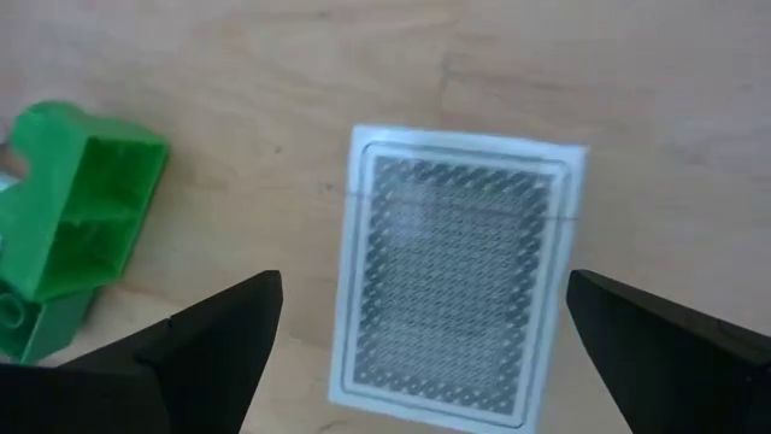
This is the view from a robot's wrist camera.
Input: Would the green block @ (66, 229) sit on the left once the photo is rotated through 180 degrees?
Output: No
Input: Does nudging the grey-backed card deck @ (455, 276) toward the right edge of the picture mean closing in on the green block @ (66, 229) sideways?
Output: No
